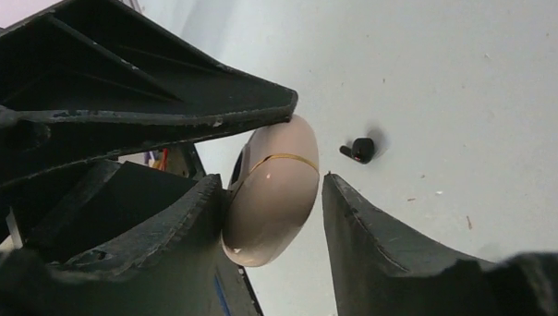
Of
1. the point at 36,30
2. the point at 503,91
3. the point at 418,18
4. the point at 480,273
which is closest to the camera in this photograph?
the point at 480,273

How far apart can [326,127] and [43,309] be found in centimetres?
27.0

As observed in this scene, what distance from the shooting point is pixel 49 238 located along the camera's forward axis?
14.5 cm

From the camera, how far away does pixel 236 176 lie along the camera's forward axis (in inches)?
5.42

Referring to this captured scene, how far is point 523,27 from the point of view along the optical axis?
189 mm

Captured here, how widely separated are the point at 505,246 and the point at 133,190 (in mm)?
185

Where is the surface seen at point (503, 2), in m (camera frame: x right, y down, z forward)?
(0.112, -0.078, 0.194)

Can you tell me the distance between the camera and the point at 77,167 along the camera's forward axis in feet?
0.534

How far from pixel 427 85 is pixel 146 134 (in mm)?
179

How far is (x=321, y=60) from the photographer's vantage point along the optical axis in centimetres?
29.9

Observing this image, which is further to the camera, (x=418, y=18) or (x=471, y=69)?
(x=418, y=18)

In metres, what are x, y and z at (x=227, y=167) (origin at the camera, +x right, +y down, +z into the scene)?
(-0.055, 0.010, 0.429)

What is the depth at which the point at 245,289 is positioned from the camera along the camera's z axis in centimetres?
42.0

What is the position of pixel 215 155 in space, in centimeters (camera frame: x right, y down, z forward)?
(-7.1, -0.3, 44.8)

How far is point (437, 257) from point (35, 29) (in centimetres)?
11.6

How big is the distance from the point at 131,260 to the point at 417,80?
21.0 centimetres

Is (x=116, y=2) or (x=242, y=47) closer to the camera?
(x=116, y=2)

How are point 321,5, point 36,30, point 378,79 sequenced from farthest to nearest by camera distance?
point 321,5, point 378,79, point 36,30

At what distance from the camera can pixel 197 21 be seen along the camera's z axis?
0.456 m

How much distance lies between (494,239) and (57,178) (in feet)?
0.691

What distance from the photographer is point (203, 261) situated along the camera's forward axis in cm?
11.4

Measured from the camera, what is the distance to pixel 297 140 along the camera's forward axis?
0.124 metres

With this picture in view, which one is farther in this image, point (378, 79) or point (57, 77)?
point (378, 79)
